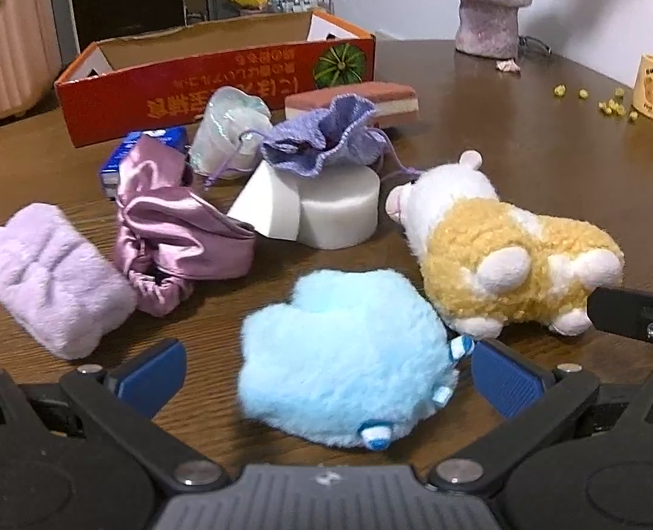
For my depth test, please say which of the surface at (538, 235) and the surface at (60, 7) is the farther object.
The surface at (60, 7)

Has the surface at (35, 245) got more than 0.4 m of space between it and the camera? Yes or no?
No

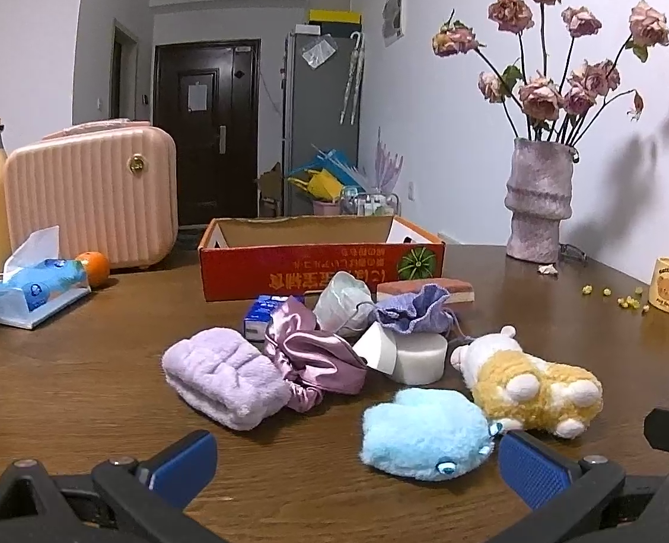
For my depth test, please say which of the surface at (664, 510) and the surface at (317, 88) is the farther object.
The surface at (317, 88)

Has the surface at (425, 172) got more than 4 m of space between it and the camera? Yes or no?
No

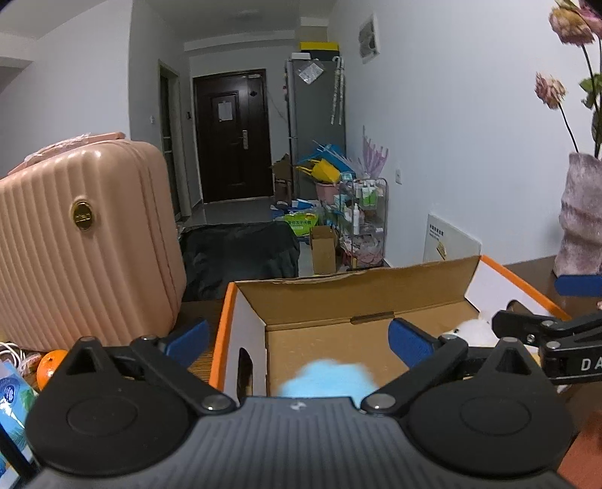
For my depth test, please say which of the surface at (117, 206) and the surface at (189, 207) is the farther object.
The surface at (189, 207)

Has the surface at (222, 210) got more than 6 m of space between it and the camera? Yes or no?
No

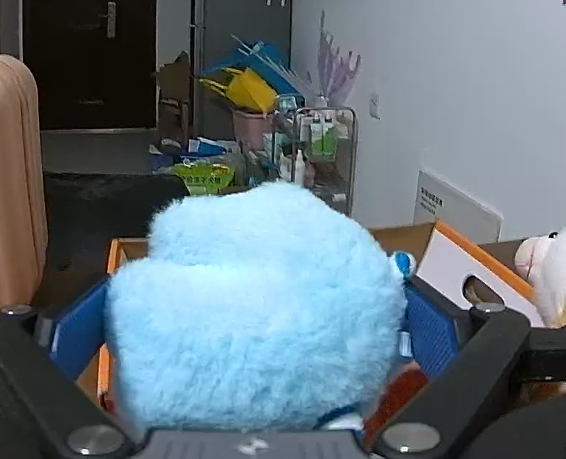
For my depth test, please say which of the surface at (220, 206) and the surface at (226, 25) is the farther object.
The surface at (226, 25)

Has the surface at (499, 16) got more than 0.61 m of space between it and the camera? Yes or no?
Yes

